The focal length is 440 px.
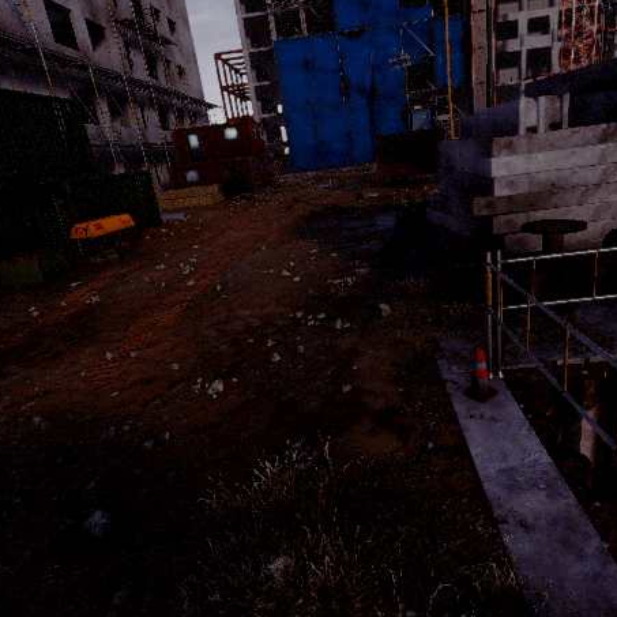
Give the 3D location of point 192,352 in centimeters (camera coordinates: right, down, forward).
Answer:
(-168, 63, 656)

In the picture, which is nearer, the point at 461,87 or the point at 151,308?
the point at 151,308

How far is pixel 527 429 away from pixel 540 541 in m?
1.17

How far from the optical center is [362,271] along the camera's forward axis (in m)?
8.84

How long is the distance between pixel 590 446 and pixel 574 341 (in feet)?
3.96

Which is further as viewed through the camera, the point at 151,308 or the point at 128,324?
the point at 151,308

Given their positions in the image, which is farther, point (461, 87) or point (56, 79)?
point (461, 87)

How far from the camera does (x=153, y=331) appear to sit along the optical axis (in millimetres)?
7368

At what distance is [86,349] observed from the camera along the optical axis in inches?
276

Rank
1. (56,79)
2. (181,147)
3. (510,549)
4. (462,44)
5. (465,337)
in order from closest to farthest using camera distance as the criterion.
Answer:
(510,549), (465,337), (56,79), (181,147), (462,44)

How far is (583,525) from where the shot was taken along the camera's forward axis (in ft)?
9.28

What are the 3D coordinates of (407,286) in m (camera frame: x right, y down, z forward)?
(1.68, -0.38, 7.23)

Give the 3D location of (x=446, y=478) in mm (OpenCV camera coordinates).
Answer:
(1100, 1350, 3451)

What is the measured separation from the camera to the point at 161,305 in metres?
9.02

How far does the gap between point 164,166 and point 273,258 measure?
1139 inches

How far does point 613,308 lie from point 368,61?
188ft

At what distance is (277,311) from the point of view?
25.2 ft

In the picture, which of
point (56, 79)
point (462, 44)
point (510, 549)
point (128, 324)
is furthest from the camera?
point (462, 44)

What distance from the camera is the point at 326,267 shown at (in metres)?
9.86

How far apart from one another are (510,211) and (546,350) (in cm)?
290

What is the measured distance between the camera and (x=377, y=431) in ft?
13.4

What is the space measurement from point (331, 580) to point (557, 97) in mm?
7181

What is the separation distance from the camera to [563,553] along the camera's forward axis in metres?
2.67
